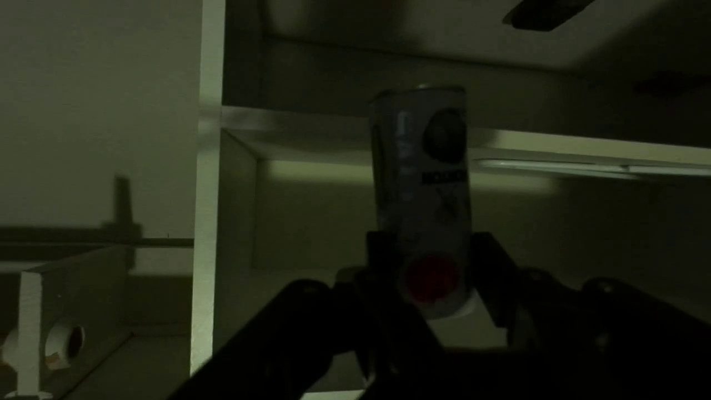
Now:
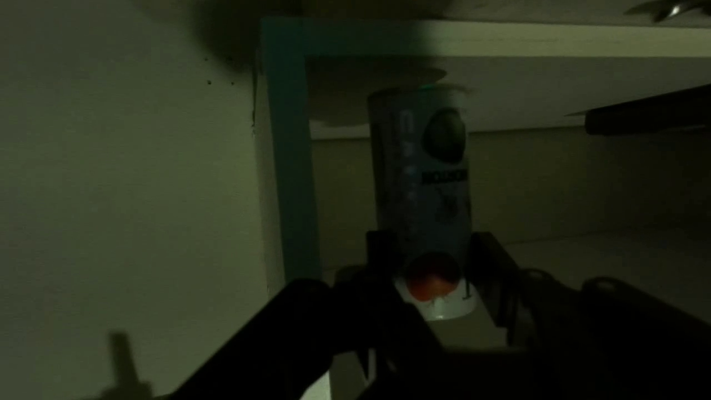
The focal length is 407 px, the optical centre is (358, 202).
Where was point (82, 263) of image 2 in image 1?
[108, 113]
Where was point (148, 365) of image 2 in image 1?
[146, 208]
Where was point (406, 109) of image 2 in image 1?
moved
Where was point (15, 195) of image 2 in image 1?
[66, 49]
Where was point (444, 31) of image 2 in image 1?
out of view
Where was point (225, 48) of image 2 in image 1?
out of view
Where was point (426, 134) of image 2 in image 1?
moved
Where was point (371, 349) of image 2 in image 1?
on the gripper
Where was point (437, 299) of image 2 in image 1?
moved
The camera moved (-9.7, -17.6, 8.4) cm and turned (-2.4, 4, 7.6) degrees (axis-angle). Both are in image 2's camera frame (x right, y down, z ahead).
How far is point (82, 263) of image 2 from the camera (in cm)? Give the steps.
In image 1: (108, 113)
Lens distortion: small
With the camera's turn undone = (108, 113) rotated by (2.4, -4, -7.6) degrees = (53, 128)
Parallax in y = 128 - 263 = -135 px
Pixels from centre = 128 - 202 = -74 px
Depth = (focal length * move down - pixels from centre * move ahead) / parallax = (407 * (-17.6) - (-74) * 8.4) / (-135) = (-7163.2 - (-621.6)) / (-135) = -6541.6 / (-135) = 48.5 cm
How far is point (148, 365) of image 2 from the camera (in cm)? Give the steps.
In image 1: (146, 208)
Lens distortion: small
With the camera's turn undone = (146, 208) rotated by (2.4, -4, -7.6) degrees = (110, 222)
Parallax in y = 222 - 365 = -143 px
Pixels from centre = 222 - 202 = 20 px
Depth = (focal length * move down - pixels from centre * move ahead) / parallax = (407 * (-17.6) - 20 * 8.4) / (-143) = (-7163.2 - 168) / (-143) = -7331.2 / (-143) = 51.3 cm
